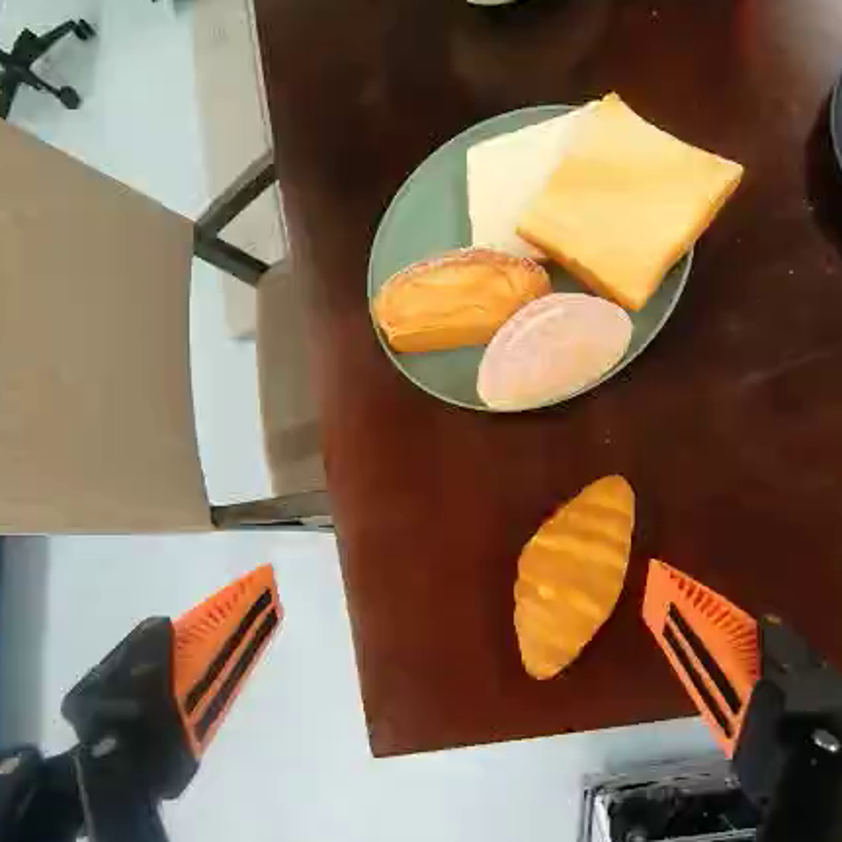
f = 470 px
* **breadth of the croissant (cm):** 7.0
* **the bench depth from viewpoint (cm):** 30.3
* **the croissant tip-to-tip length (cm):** 12.8
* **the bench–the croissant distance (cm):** 14.9
